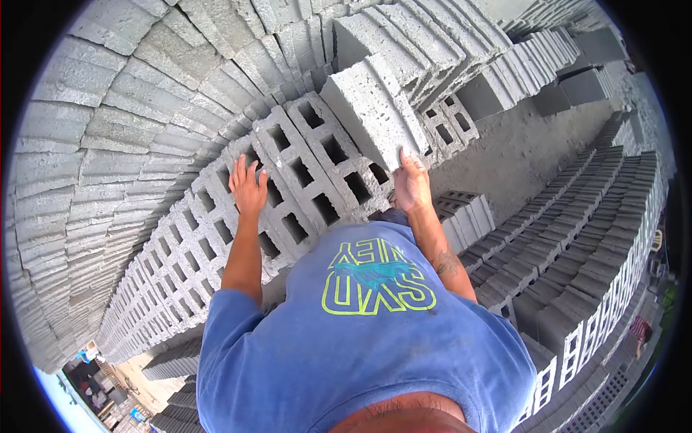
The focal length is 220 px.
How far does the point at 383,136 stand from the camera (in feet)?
1.19

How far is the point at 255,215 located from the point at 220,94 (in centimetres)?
32.3

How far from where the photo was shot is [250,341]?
18.3cm

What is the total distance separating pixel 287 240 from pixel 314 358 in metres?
0.46

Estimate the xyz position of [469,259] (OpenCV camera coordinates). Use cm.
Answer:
(78.0, 18.9, 122.6)

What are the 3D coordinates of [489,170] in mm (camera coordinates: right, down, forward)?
(1006, -407, 1261)

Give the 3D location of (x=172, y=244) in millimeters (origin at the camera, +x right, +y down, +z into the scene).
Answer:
(-611, 53, 607)

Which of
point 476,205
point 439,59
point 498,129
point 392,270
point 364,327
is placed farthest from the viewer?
point 498,129

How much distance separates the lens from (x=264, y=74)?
1.409 ft

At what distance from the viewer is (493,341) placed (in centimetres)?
17.5

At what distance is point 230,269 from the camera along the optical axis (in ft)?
1.27

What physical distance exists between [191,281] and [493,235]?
166.4 cm

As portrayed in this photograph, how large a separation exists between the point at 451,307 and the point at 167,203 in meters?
0.98

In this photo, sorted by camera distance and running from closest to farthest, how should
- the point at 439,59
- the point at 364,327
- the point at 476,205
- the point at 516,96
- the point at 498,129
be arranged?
the point at 364,327 < the point at 439,59 < the point at 516,96 < the point at 476,205 < the point at 498,129

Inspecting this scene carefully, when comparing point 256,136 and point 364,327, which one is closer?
point 364,327

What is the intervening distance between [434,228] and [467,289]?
13.7 centimetres

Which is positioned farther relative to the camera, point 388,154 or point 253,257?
point 253,257

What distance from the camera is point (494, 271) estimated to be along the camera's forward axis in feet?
3.13

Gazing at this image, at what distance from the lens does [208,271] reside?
619 millimetres

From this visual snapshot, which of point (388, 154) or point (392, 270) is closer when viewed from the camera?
point (392, 270)

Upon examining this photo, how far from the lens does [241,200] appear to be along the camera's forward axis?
53.2 cm

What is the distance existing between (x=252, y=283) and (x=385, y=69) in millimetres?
451

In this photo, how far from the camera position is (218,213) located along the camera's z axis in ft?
1.91
